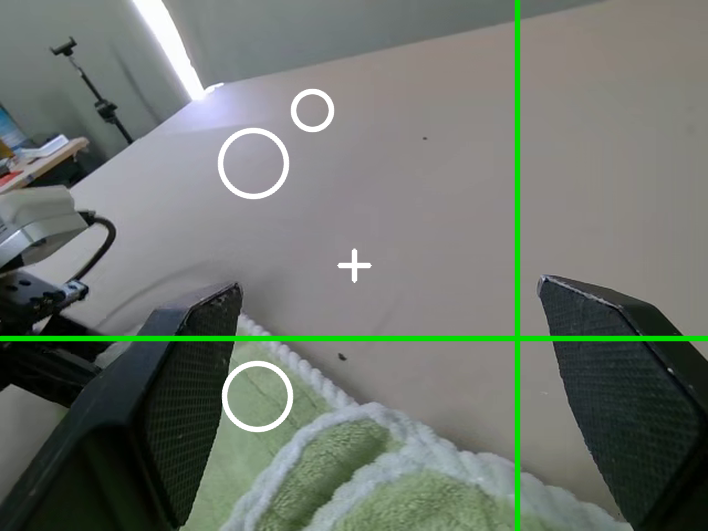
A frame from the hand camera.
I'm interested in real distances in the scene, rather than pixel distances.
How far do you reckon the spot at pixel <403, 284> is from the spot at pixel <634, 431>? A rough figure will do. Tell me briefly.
Around 17 centimeters, point to point.
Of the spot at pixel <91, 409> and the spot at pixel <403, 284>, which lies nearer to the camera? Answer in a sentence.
That's the spot at pixel <91, 409>.
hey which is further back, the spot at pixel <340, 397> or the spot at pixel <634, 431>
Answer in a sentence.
I think the spot at pixel <340, 397>.
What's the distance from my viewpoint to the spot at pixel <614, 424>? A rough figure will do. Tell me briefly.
Maybe 7 centimeters.
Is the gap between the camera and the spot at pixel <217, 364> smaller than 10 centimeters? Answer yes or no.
yes
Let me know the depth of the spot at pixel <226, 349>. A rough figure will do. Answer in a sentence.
Its depth is about 9 centimeters.
